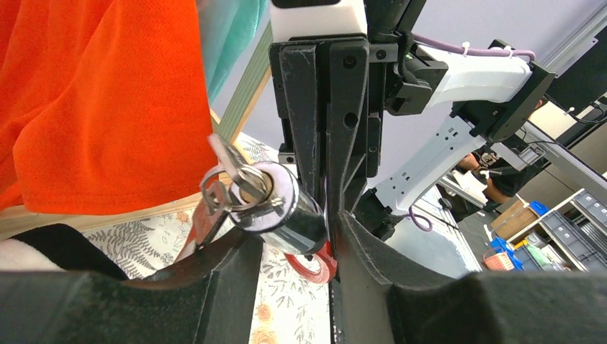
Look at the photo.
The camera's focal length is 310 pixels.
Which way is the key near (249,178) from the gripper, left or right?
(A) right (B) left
(B)

